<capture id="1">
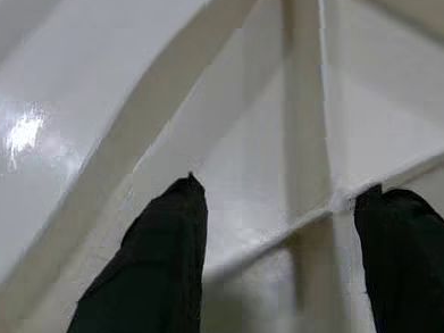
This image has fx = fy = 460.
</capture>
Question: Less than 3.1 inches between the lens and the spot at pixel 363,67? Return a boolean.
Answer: false

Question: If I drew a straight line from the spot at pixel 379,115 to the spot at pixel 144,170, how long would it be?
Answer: roughly 3.6 inches

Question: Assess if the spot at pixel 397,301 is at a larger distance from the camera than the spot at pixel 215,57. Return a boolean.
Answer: false

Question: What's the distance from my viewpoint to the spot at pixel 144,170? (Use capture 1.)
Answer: roughly 6.6 inches

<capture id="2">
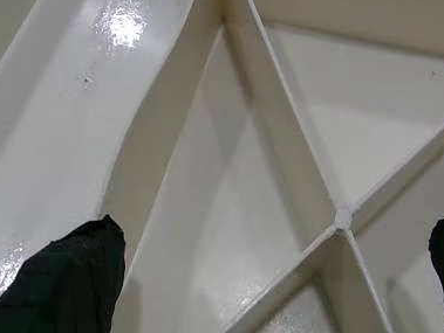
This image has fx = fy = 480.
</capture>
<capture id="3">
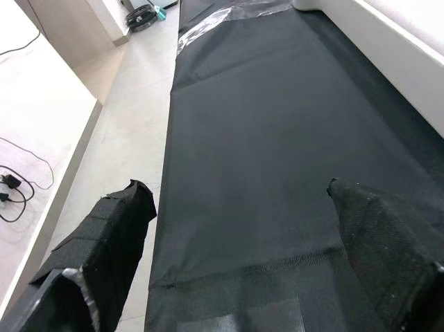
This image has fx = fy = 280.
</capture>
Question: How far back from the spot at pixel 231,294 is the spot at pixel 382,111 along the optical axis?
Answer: roughly 1.0 inches

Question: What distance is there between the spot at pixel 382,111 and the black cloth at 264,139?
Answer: roughly 2.9 inches

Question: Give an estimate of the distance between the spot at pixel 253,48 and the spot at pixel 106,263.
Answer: roughly 10.0 inches

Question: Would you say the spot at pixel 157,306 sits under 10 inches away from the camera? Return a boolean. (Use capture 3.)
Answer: true

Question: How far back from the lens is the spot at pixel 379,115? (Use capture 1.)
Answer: roughly 6.9 inches

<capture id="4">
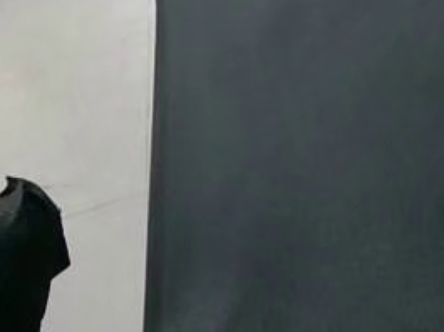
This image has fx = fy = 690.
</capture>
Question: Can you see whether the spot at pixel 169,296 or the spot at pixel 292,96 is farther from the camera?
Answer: the spot at pixel 292,96

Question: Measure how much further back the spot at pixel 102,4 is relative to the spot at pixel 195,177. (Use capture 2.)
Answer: roughly 1.3 inches

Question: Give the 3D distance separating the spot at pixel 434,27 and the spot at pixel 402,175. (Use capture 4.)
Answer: roughly 2.3 inches

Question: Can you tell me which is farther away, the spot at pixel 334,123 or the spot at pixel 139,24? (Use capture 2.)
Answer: the spot at pixel 139,24

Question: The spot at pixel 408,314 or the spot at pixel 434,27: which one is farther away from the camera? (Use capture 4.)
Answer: the spot at pixel 434,27

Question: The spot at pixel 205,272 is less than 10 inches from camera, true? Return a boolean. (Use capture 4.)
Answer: true

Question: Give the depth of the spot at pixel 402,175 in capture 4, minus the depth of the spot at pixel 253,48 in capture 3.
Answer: -3.3 inches

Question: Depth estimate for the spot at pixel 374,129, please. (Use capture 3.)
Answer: roughly 6.2 inches

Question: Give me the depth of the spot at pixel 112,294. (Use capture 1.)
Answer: roughly 2.6 inches

